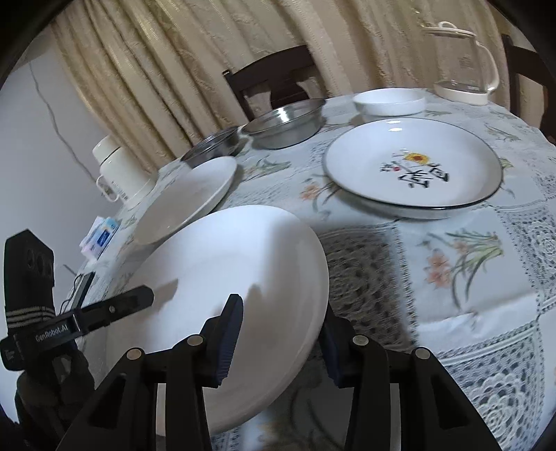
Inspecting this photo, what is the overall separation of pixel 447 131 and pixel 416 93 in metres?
0.114

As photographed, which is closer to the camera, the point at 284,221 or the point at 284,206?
the point at 284,221

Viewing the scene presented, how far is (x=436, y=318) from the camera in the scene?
95 millimetres

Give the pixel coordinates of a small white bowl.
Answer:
[389, 101]

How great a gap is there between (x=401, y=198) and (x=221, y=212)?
0.540ft

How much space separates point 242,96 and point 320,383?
920mm

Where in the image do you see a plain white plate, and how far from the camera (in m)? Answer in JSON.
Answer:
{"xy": [226, 260], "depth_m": 0.188}

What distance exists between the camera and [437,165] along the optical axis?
0.162m

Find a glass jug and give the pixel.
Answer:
(462, 69)

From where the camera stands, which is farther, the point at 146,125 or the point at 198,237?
the point at 146,125

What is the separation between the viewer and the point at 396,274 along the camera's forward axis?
125 mm

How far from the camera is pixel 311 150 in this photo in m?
0.292

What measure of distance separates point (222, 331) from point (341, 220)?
13.4 centimetres

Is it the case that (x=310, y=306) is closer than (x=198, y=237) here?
Yes

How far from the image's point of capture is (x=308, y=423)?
0.087 metres

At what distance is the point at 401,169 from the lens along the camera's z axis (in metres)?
0.179

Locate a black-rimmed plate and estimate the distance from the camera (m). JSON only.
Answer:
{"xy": [414, 167], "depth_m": 0.174}

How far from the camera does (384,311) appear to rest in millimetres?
114

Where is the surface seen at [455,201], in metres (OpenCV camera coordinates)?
(0.145, -0.035, 0.131)

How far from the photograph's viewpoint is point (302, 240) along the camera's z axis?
142 millimetres

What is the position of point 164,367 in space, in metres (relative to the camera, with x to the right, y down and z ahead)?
(-0.045, 0.048, 0.064)
